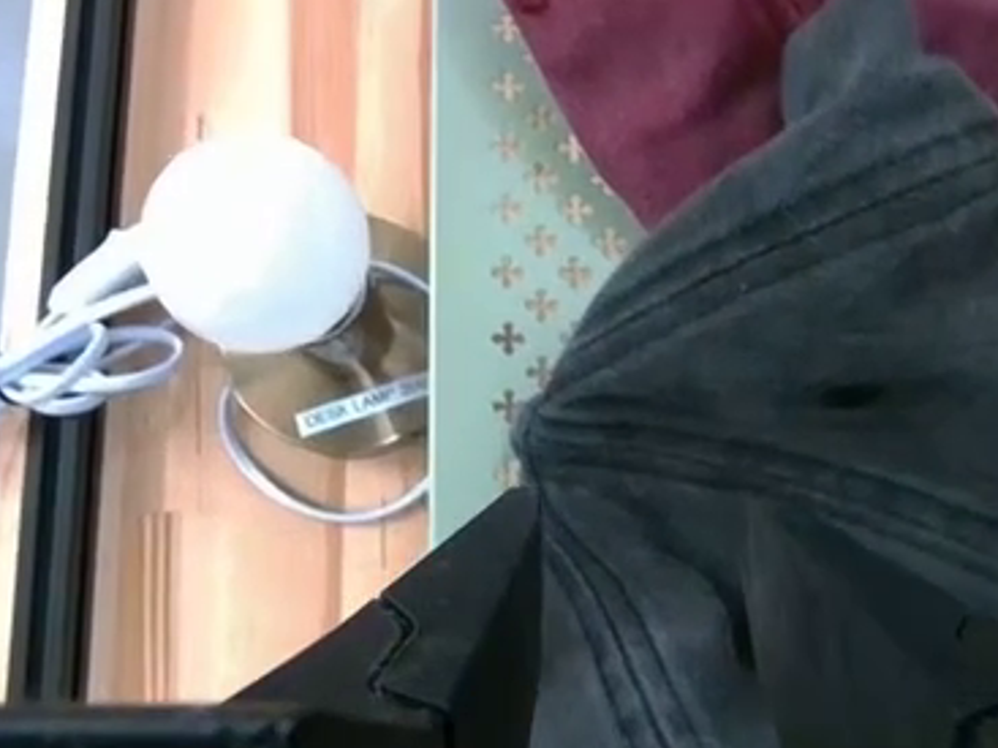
Query: If this image were mirrored top-to-bottom, would the white desk lamp near 276,273 then be to the left or right of the dark hat near 885,371?
1) right
2) left
Result: 2
Query: To back off from the white desk lamp near 276,273, should the gripper head right or left in the camera's view?
1) right
2) left
Result: 1
Query: If you ran a tape measure from the lens to each object, which of the white desk lamp near 276,273 or the dark hat near 885,371 would give the larger reading?
1) the white desk lamp
2) the dark hat
Result: 1
Query: Adding atmospheric haze in post, where far objects fade toward gray, which of the white desk lamp near 276,273 or the dark hat near 885,371 would fade more toward gray?
1) the dark hat
2) the white desk lamp
Result: 2
